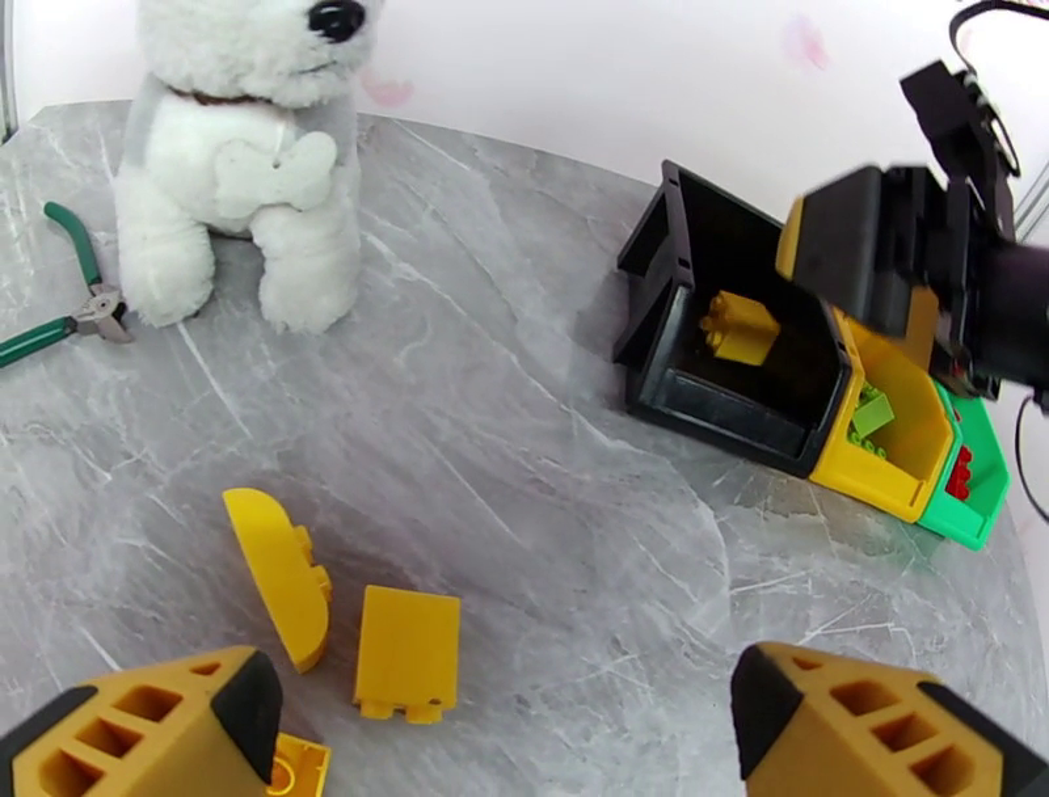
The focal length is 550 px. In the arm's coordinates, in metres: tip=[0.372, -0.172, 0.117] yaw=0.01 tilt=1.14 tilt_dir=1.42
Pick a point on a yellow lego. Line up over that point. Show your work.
Yellow lego: at (409, 629)
Where the gripper would land: (432, 711)
Offset right in the picture ≈ -0.009 m
Offset up in the picture ≈ 0.027 m
Picture right, in the arm's axes = (cos(yaw), sin(yaw)) = (cos(0.01), sin(0.01)) = (1.000, 0.010)
Picture up, in the arm's axes = (-sin(yaw), cos(yaw)) = (-0.010, 1.000)
Move = offset right × picture right + offset up × picture up = -0.009 × (1.000, 0.010) + 0.027 × (-0.010, 1.000) = (-0.009, 0.027) m
Target = tip + move = (0.372, -0.172) + (-0.009, 0.027) = (0.363, -0.145) m
Distance to move = √((-0.009)² + 0.027²) = 0.028 m
Lined up before moving (within 0.02 m)? 0.028 ≥ 0.02, so no
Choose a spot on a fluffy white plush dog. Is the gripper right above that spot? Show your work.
Fluffy white plush dog: at (241, 126)
Where the gripper would land: (432, 711)
Offset right in the picture ≈ -0.109 m
Offset up in the picture ≈ 0.178 m
Picture right, in the arm's axes = (cos(yaw), sin(yaw)) = (cos(0.01), sin(0.01)) = (1.000, 0.010)
Picture up, in the arm's axes = (-sin(yaw), cos(yaw)) = (-0.010, 1.000)
Move = offset right × picture right + offset up × picture up = -0.109 × (1.000, 0.010) + 0.178 × (-0.010, 1.000) = (-0.111, 0.177) m
Target = tip + move = (0.372, -0.172) + (-0.111, 0.177) = (0.261, 0.005) m
Distance to move = √((-0.111)² + 0.177²) = 0.209 m
Lined up (within 0.02 m)? 0.209 ≥ 0.02, so no
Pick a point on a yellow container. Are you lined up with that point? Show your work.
Yellow container: at (897, 483)
Where the gripper would land: (432, 711)
Offset right in the picture ≈ 0.285 m
Offset up in the picture ≈ 0.115 m
Picture right, in the arm's axes = (cos(yaw), sin(yaw)) = (cos(0.01), sin(0.01)) = (1.000, 0.010)
Picture up, in the arm's axes = (-sin(yaw), cos(yaw)) = (-0.010, 1.000)
Move = offset right × picture right + offset up × picture up = 0.285 × (1.000, 0.010) + 0.115 × (-0.010, 1.000) = (0.284, 0.118) m
Target = tip + move = (0.372, -0.172) + (0.284, 0.118) = (0.656, -0.054) m
Distance to move = √(0.284² + 0.118²) = 0.308 m
Lined up (within 0.02 m)? 0.308 ≥ 0.02, so no
